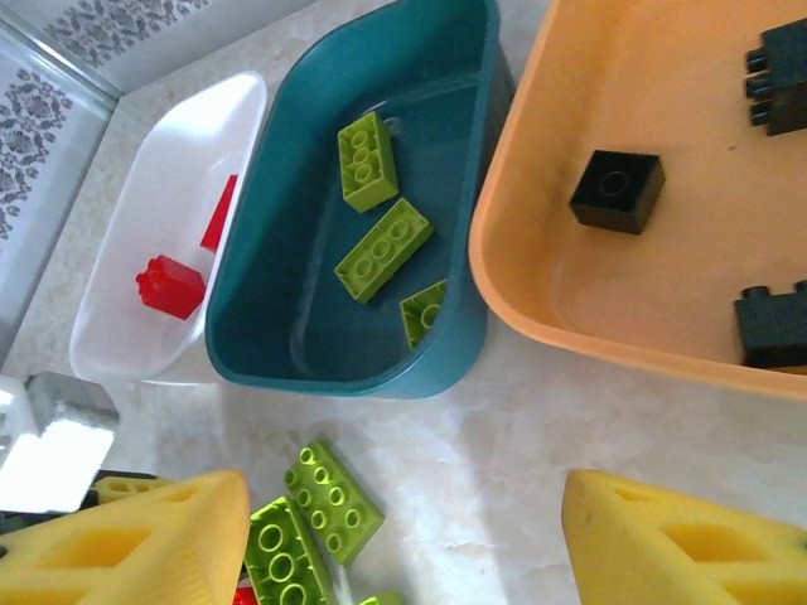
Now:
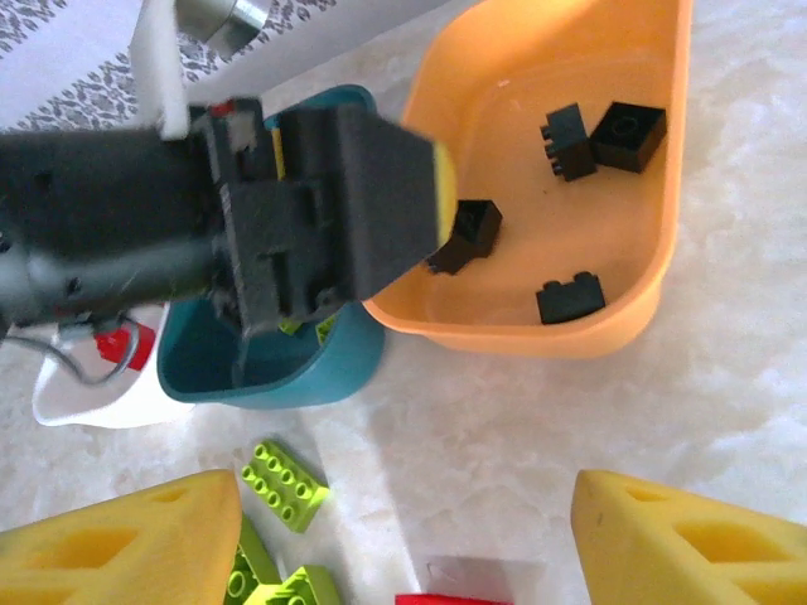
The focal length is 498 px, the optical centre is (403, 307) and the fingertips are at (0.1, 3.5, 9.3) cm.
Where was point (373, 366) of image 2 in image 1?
[472, 359]
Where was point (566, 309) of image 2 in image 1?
[788, 336]
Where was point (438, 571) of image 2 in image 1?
out of view
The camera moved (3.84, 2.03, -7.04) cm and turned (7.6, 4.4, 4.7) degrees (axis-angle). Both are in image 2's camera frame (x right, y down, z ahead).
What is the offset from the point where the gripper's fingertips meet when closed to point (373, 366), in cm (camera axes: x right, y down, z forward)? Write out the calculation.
Same point in image 1: (472, 359)
Lens distortion: small
Without the rotation = (472, 359) rotated by (-7.6, -4.4, -4.7) degrees = (441, 422)
Disparity in x = 441 - 373 = 68 px
Pixels from centre = 441 - 403 = 38 px
Depth = (focal length * move right - pixels from centre * move ahead) / disparity = (498 * 3.84 - 38 * (-7.04)) / 68 = (1912.32 - (-267.52)) / 68 = 2179.84 / 68 = 32.1 cm
Right of the camera = (x - centre x) * depth / focal length = (373 - 403) * 32.1 / 498 = -1.9 cm
Down from the camera = (y - centre y) * depth / focal length = (366 - 307) * 32.1 / 498 = 3.8 cm
From the fingertips = (right, down, depth) - fingertips = (-1.9, 3.8, 32.1) - (0.1, 3.5, 9.3) = (-2.0, 0.3, 22.8) cm
Would closing now pinch that exact spot? no
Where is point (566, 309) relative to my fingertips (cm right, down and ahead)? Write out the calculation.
Same point in image 1: (788, 336)
Lens distortion: small
Without the rotation = (788, 336) rotated by (-7.6, -4.4, -4.7) degrees = (738, 371)
Disparity in x = 738 - 566 = 172 px
Pixels from centre = 738 - 403 = 335 px
Depth = (focal length * move right - pixels from centre * move ahead) / disparity = (498 * 3.84 - 335 * (-7.04)) / 172 = (1912.32 - (-2358.4)) / 172 = 4270.72 / 172 = 24.8 cm
Right of the camera = (x - centre x) * depth / focal length = (566 - 403) * 24.8 / 498 = 8.1 cm
Down from the camera = (y - centre y) * depth / focal length = (309 - 307) * 24.8 / 498 = 0.1 cm
From the fingertips = (right, down, depth) - fingertips = (8.1, 0.1, 24.8) - (0.1, 3.5, 9.3) = (8.0, -3.4, 15.5) cm
Would closing now pinch that exact spot? no
